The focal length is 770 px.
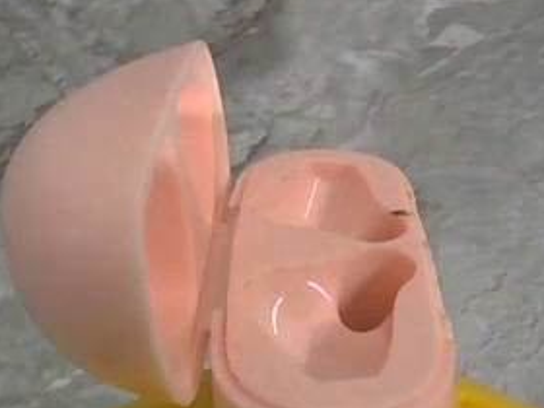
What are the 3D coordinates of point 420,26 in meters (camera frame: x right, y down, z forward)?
(0.087, -0.104, 0.434)

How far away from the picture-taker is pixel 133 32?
400 millimetres

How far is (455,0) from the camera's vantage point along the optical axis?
0.455 meters

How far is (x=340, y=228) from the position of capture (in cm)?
8.8

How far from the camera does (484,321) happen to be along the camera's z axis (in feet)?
1.024

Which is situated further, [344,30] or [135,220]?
[344,30]

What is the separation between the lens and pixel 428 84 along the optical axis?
402mm

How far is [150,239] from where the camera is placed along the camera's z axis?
0.221 ft

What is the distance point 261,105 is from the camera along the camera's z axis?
376 mm

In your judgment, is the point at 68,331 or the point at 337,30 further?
the point at 337,30

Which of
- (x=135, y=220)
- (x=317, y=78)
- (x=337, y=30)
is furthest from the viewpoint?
(x=337, y=30)

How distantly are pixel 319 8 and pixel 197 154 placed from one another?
367 mm

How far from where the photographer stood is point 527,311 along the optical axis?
317mm

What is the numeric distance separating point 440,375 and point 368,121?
0.323 m

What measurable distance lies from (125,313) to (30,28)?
36.3 centimetres

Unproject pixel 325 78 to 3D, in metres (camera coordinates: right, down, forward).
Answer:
(0.028, -0.066, 0.395)

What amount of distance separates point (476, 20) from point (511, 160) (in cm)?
11.5
